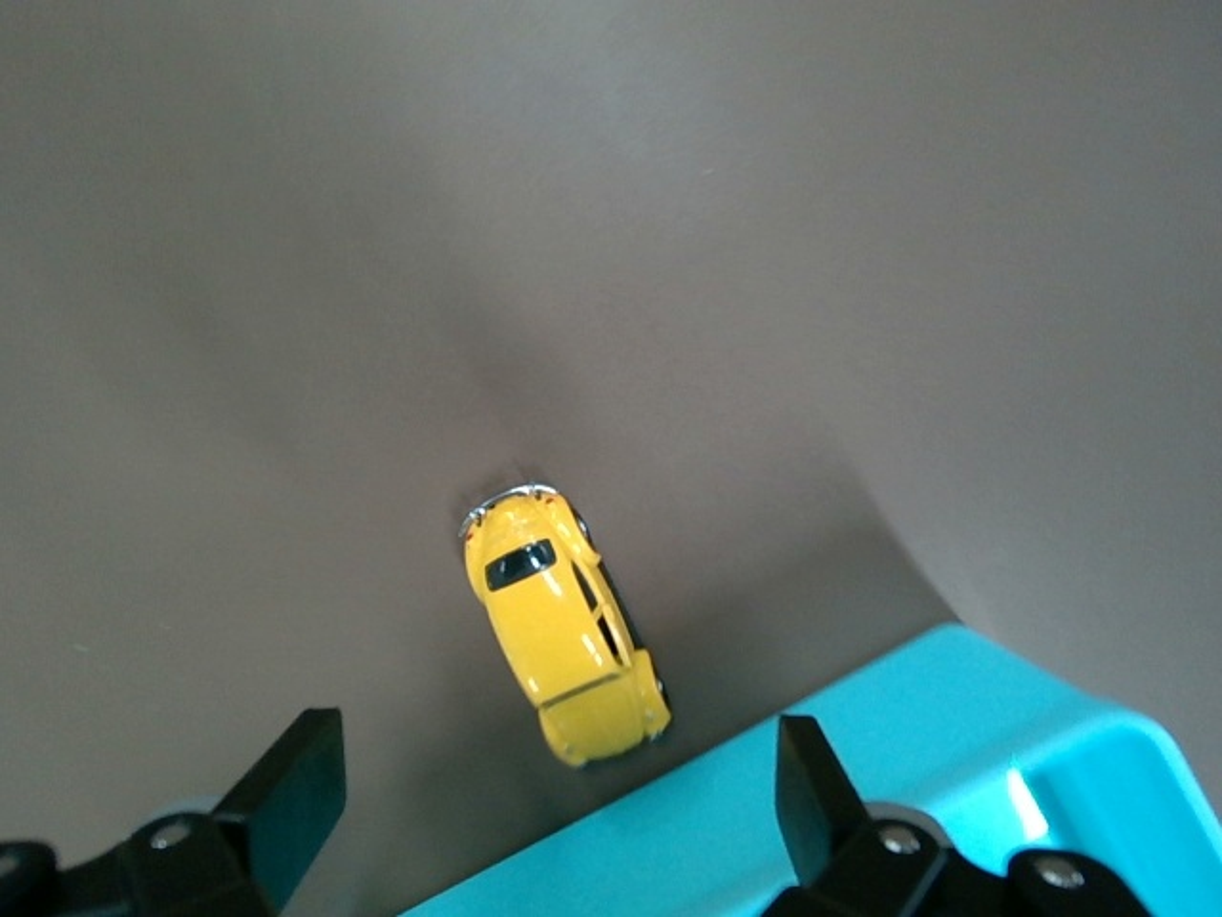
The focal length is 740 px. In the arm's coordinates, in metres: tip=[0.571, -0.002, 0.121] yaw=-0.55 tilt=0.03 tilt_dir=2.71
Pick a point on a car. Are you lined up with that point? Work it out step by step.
Car: pixel (560, 621)
Where the gripper would land: (590, 595)
Offset right in the picture ≈ -0.010 m
Offset up in the picture ≈ -0.008 m
Picture right, in the arm's axes = (cos(yaw), sin(yaw)) = (cos(-0.55), sin(-0.55)) = (0.853, -0.523)
Picture up, in the arm's axes = (-sin(yaw), cos(yaw)) = (0.523, 0.853)
Move = offset right × picture right + offset up × picture up = -0.010 × (0.853, -0.523) + (-0.008) × (0.523, 0.853) = (-0.013, -0.002) m
New position = tip + move = (0.571, -0.002) + (-0.013, -0.002) = (0.558, -0.004) m
Distance to move = √((-0.013)² + (-0.002)²) = 0.013 m
Lined up (within 0.02 m)? 0.013 < 0.02, so yes
